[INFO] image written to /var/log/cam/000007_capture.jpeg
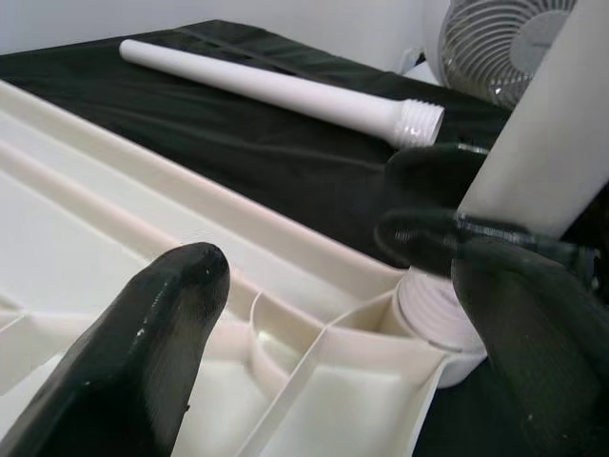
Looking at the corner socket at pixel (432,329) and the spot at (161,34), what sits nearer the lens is the corner socket at pixel (432,329).
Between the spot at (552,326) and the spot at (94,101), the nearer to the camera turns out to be the spot at (552,326).
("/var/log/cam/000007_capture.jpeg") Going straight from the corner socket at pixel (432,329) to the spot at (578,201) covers 8 cm.
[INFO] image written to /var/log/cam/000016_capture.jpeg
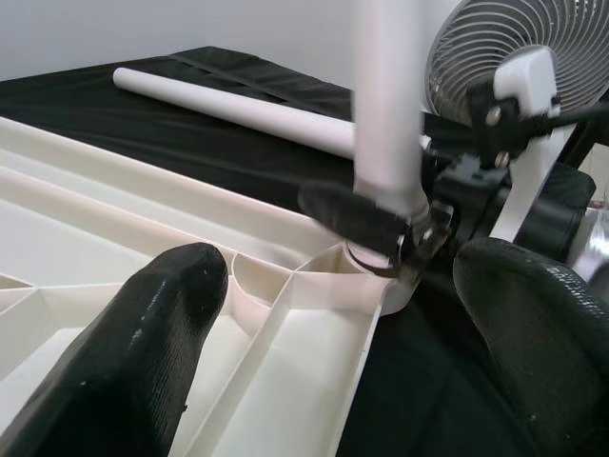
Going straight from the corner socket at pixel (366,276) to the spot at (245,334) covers 7 cm.
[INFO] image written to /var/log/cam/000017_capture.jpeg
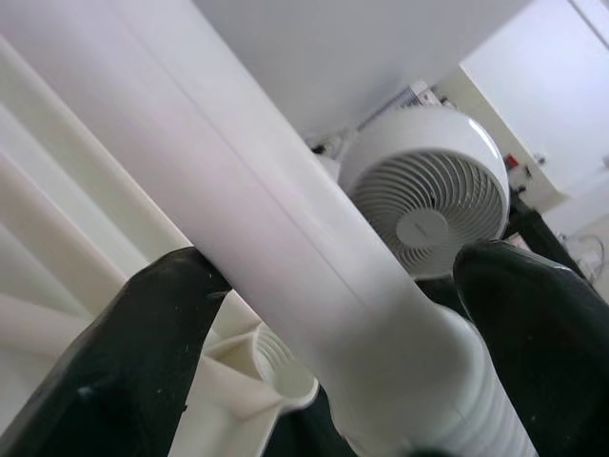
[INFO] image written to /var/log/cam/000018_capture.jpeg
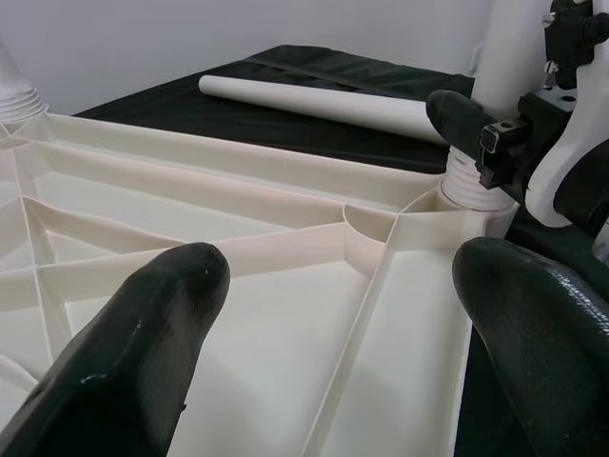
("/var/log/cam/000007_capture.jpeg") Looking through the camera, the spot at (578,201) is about 12 cm away.
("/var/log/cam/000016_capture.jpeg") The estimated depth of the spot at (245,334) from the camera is 20 cm.
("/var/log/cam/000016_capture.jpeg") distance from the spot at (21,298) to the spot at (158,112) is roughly 27 cm
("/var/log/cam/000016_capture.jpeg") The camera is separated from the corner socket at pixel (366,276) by 21 cm.
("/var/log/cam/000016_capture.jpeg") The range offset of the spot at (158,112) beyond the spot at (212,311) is 31 cm.
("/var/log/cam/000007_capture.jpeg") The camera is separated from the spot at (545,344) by 7 cm.
